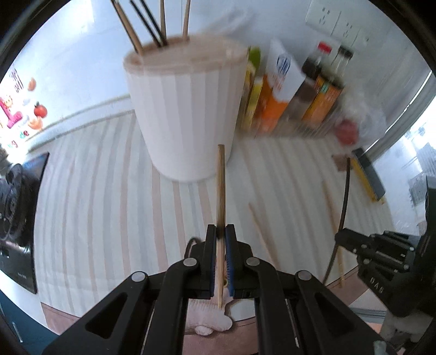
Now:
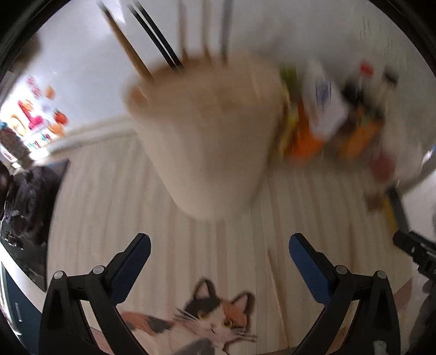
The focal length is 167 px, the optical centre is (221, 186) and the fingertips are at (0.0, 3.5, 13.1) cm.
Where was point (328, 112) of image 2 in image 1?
[289, 79]
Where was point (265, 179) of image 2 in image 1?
[237, 144]
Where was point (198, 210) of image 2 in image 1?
[180, 171]
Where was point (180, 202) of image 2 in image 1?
[162, 167]
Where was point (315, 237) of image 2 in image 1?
[292, 191]
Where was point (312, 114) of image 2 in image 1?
[275, 82]
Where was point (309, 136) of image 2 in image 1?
[273, 101]
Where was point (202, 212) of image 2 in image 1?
[183, 173]
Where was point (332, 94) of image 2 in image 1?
[292, 65]
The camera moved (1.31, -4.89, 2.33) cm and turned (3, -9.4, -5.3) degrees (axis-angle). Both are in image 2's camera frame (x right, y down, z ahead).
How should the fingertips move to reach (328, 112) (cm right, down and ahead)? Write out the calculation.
Same point in image 1: (289, 79)
Lens distortion: too large to triangulate
Estimated depth: about 18.0 cm
Right of the camera: about 14.9 cm
Down from the camera: about -10.2 cm
Offset = (right, down, depth) - fingertips = (14.9, -10.2, 18.0) - (0.0, 3.5, 13.1) = (14.9, -13.7, 4.9) cm
Is that point where the fingertips would close? no
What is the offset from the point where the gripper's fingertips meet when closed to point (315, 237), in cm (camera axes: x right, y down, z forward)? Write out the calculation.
Same point in image 1: (292, 191)
Lens distortion: too large to triangulate
Estimated depth: about 24.0 cm
Right of the camera: about 16.0 cm
Down from the camera: about 8.6 cm
Offset = (right, down, depth) - fingertips = (16.0, 8.6, 24.0) - (0.0, 3.5, 13.1) = (16.0, 5.1, 10.9) cm
Is that point where the fingertips would close? no
